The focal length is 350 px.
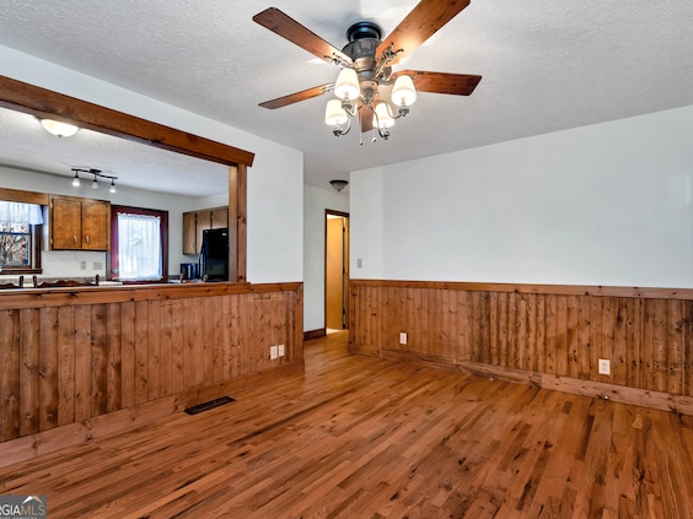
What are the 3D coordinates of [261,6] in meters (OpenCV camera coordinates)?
(-0.43, -1.29, 1.80)

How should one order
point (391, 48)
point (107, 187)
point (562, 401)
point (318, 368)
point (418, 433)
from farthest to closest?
point (107, 187) > point (318, 368) > point (562, 401) > point (418, 433) > point (391, 48)

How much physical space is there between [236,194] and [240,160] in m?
0.34

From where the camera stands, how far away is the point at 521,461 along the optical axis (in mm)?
2143

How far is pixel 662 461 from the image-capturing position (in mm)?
2103

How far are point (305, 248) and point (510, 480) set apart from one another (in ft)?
14.3

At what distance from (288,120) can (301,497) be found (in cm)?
288

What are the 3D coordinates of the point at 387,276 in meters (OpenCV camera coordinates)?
(0.56, 0.23, 4.67)

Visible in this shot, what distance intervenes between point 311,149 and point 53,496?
3.48m

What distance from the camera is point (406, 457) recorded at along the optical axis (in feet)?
7.32

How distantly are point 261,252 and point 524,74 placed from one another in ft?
9.10

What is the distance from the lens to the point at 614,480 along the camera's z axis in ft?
6.33

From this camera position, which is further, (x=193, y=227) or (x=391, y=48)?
(x=193, y=227)

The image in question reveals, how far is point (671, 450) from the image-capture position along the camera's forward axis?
222 cm

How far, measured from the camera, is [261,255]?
3.71 meters

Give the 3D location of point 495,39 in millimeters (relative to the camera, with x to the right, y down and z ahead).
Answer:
(876, -1288, 2020)

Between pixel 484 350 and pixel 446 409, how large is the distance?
3.67 ft

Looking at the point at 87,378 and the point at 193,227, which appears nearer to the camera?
the point at 87,378

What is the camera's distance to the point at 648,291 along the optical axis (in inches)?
117

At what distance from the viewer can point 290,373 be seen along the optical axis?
3917mm

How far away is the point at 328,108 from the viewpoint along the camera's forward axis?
2.08m

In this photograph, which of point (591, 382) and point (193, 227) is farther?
point (193, 227)

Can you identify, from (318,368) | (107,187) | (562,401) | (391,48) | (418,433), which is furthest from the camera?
(107,187)
